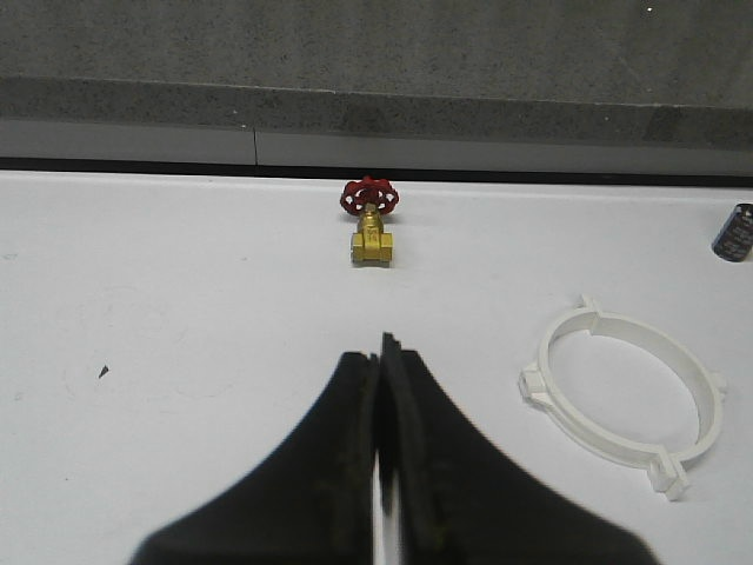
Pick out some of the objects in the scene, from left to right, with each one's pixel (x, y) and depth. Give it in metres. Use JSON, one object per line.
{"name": "brass valve with red handle", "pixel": [370, 199], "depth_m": 0.514}
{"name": "white plastic ring", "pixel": [666, 471], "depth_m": 0.352}

